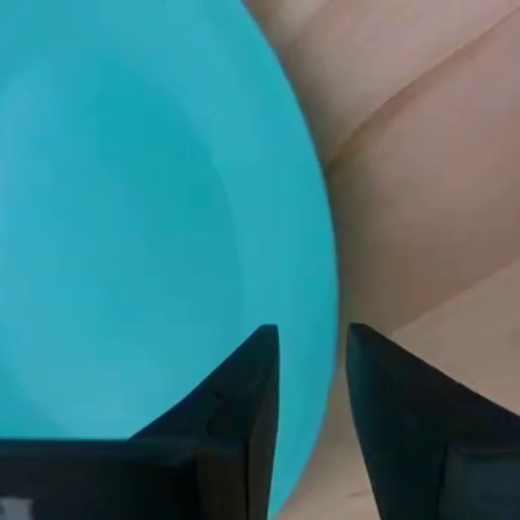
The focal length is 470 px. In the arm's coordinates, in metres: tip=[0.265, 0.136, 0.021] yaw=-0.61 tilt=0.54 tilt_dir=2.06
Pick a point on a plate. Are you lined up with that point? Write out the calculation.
Plate: pixel (106, 207)
Going straight down, the gripper lands at: (358, 314)
Gap right in the image ~ -0.098 m
Gap up in the image ~ 0.034 m
Image right, in the arm's axes = (cos(yaw), sin(yaw)) = (cos(-0.61), sin(-0.61)) = (0.820, -0.573)
Image up, in the arm's axes = (-sin(yaw), cos(yaw)) = (0.573, 0.820)
Move = gap right * image right + gap up * image up = -0.098 * (0.820, -0.573) + 0.034 * (0.573, 0.820) = (-0.061, 0.084) m
Goal = tip + move = (0.265, 0.136) + (-0.061, 0.084) = (0.204, 0.220) m
Distance to move = sqrt((-0.061)**2 + 0.084**2) = 0.104 m
Lined up (within 0.02 m)? 0.104 >= 0.02, so no
